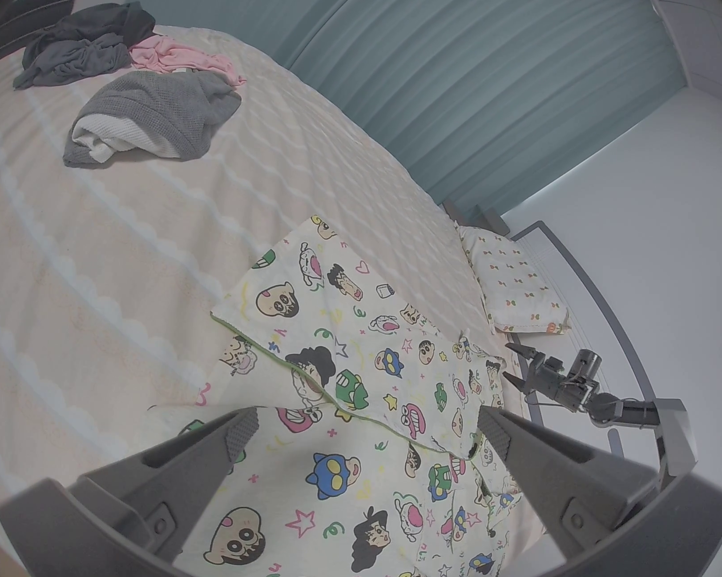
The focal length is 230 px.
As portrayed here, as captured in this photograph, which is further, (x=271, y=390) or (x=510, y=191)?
(x=510, y=191)

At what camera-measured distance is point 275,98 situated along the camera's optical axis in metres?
0.516

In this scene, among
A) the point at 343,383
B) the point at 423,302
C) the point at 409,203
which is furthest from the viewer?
the point at 409,203

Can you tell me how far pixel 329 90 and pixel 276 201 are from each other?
1.285 metres

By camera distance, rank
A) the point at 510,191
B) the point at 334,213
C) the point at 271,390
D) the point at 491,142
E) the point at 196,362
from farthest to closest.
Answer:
1. the point at 510,191
2. the point at 491,142
3. the point at 334,213
4. the point at 271,390
5. the point at 196,362

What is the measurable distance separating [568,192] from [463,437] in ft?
5.388

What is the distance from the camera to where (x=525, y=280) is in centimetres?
90.6

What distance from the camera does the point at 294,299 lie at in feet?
0.794

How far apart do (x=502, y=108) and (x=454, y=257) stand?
109.0cm

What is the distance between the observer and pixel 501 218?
142.2 cm

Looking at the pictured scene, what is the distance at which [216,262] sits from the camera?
204mm

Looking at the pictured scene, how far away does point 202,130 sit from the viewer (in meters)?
0.235

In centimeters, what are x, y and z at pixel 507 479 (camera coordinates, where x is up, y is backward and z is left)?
(-37.9, -32.0, -29.2)

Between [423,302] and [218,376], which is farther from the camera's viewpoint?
[423,302]

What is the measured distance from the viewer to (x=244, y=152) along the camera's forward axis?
0.313 m

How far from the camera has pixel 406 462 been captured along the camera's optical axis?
22.4 cm

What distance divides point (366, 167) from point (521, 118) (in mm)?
1219

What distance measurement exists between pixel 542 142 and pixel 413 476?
6.089ft

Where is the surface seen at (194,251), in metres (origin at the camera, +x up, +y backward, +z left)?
(0.036, -0.191, 0.159)

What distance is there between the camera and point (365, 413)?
21.6 centimetres

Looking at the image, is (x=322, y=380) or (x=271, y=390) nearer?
(x=271, y=390)

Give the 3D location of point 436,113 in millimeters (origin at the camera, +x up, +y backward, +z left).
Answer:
(1038, -1127, -437)

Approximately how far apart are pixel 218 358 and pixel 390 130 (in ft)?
4.957
